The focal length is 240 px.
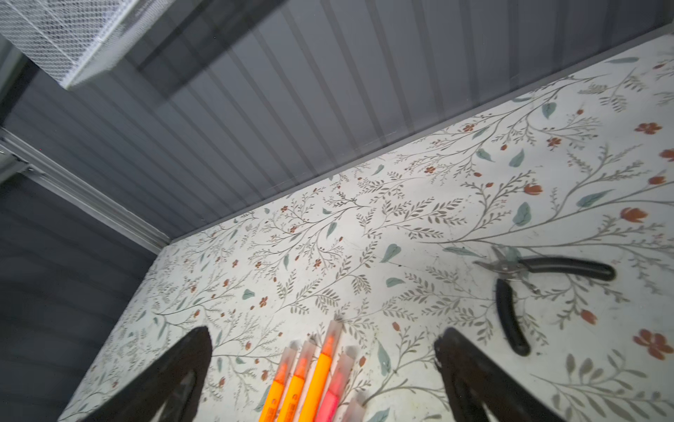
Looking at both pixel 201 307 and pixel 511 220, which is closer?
pixel 511 220

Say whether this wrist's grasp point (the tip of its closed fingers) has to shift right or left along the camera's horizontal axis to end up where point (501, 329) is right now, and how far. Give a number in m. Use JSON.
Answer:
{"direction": "right", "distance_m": 0.158}

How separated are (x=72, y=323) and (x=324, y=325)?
2.249 ft

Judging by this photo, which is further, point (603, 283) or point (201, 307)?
point (201, 307)

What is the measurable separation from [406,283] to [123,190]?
0.772m

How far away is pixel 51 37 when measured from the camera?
11.26 inches

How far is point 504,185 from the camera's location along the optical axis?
28.9cm

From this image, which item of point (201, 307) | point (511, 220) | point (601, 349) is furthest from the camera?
point (201, 307)

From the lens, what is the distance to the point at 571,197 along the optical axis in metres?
0.243

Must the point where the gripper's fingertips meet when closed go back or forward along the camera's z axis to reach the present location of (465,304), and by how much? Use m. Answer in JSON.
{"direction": "forward", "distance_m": 0.141}

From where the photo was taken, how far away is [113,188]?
0.658 meters

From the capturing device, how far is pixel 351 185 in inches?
17.52

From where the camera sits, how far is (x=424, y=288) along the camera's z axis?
26.5cm

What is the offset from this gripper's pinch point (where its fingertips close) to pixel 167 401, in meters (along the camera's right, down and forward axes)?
(-0.045, 0.003, -0.025)

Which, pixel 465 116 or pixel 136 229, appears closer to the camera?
pixel 465 116

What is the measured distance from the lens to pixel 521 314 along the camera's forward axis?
8.19 inches

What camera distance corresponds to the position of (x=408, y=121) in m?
0.453

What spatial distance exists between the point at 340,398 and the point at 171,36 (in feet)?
1.774

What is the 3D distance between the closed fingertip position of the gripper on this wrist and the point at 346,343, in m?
0.207

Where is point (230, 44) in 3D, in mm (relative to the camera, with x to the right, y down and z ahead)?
(-155, -250, 390)

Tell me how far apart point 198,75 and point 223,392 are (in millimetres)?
480

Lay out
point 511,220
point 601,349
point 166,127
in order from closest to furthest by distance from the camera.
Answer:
1. point 601,349
2. point 511,220
3. point 166,127

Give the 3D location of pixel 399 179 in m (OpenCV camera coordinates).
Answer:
(0.123, -0.041, 0.388)

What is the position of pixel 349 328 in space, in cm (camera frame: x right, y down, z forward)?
(3.0, 13.7, 28.3)

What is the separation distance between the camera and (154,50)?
1.331ft

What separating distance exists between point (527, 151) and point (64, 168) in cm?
99.5

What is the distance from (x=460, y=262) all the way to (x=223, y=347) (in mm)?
358
